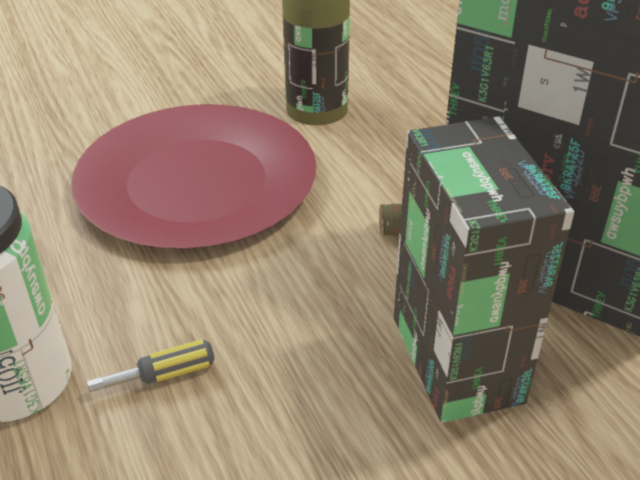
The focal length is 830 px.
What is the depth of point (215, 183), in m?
0.737
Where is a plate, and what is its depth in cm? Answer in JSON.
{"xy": [193, 176], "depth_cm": 74.6}
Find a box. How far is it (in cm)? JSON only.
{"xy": [476, 264], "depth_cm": 45.4}
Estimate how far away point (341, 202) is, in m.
0.722
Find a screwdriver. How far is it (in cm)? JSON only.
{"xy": [162, 365], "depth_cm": 56.0}
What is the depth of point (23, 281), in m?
0.490
